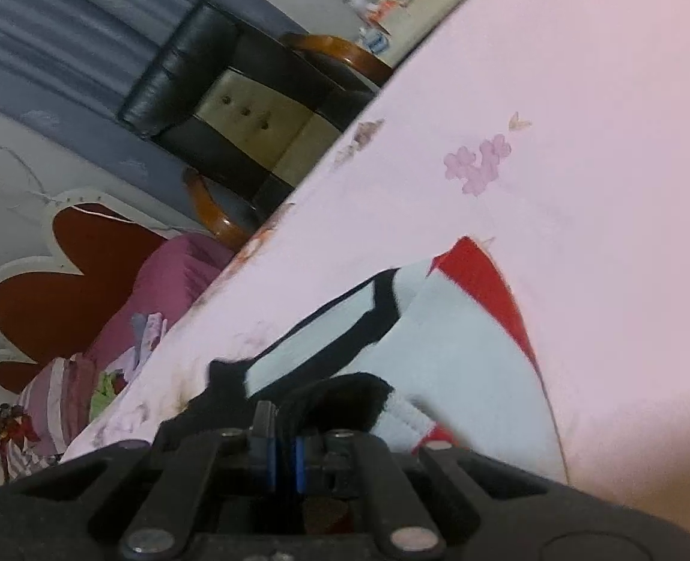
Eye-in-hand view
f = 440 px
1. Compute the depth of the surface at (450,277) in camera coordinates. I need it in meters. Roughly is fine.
Maybe 0.18 m.
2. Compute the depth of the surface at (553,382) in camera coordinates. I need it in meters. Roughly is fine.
Maybe 0.13 m.
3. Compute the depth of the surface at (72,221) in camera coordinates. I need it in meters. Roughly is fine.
Maybe 1.42 m.
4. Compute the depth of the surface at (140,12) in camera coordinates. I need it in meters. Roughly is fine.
Maybe 1.02 m.
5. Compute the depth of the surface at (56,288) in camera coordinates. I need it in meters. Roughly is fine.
Maybe 1.55 m.
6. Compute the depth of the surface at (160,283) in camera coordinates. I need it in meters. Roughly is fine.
Maybe 1.44 m.
